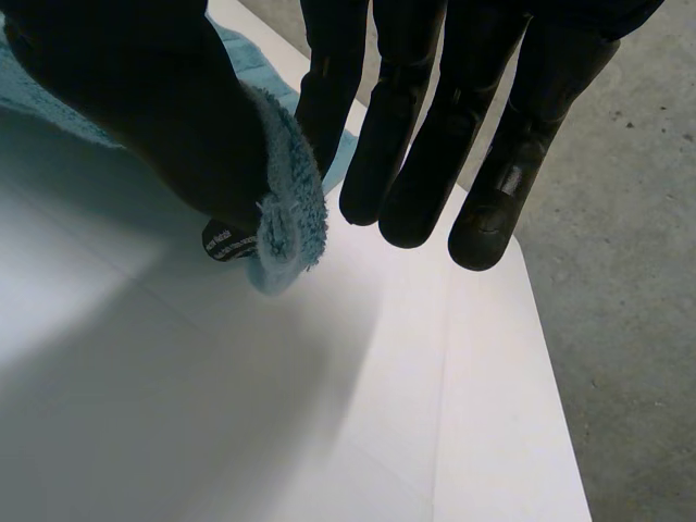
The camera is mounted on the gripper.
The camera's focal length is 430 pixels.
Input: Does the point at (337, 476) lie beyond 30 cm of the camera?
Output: No
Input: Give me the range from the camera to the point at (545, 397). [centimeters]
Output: 34.0 cm
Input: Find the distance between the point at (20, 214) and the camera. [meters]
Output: 0.160 m
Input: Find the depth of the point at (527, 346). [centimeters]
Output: 38.9 cm
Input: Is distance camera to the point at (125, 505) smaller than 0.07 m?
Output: No
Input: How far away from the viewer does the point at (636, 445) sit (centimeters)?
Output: 77.8 cm
